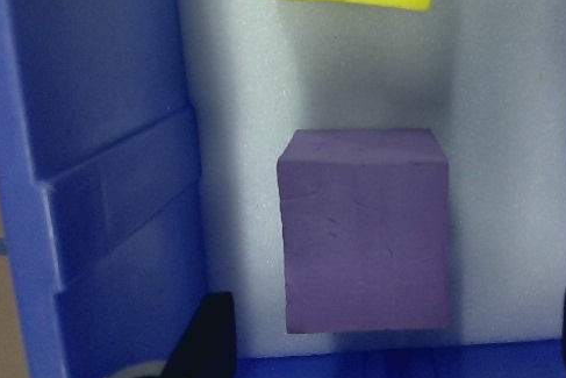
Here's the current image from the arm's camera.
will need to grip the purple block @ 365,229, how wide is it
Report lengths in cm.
Somewhere near 5.6 centimeters.
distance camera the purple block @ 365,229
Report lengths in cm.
Estimated at 18.2 centimeters.
